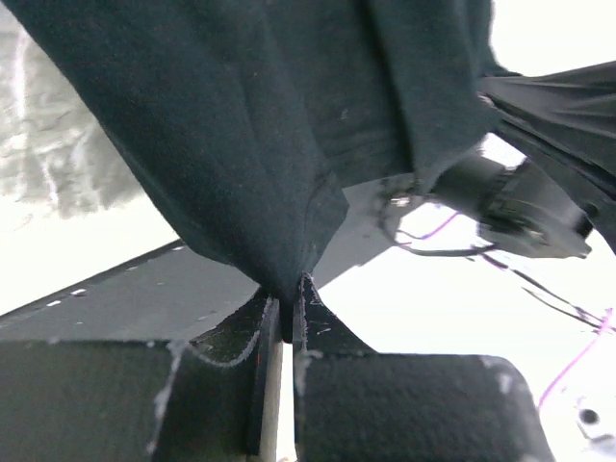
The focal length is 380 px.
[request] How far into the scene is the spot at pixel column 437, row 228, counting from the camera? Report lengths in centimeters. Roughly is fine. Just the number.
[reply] 51
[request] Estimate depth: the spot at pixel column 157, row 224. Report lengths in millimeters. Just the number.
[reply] 197
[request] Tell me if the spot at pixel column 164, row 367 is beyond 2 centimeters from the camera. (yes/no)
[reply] Yes.
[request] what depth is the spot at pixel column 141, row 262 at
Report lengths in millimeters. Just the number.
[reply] 202
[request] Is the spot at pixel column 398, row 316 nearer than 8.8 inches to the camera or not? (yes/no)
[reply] No.
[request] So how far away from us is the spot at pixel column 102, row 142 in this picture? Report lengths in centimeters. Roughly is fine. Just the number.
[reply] 16
